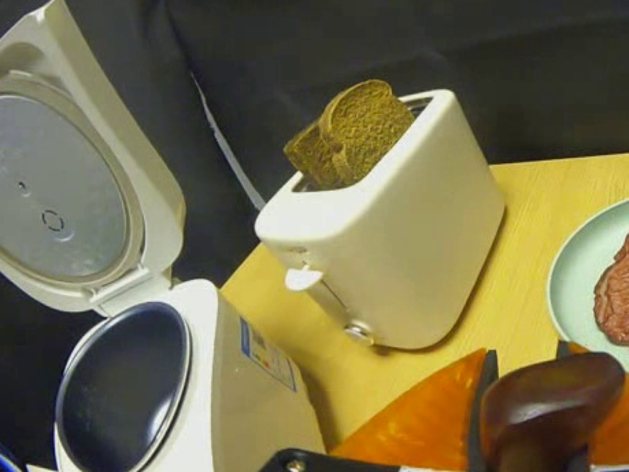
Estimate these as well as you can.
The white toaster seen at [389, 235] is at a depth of 0.30 m.
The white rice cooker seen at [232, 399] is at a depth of 0.24 m.
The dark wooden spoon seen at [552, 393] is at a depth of 0.08 m.
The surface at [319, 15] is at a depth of 0.51 m.
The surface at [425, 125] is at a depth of 0.32 m.
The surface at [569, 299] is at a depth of 0.30 m.
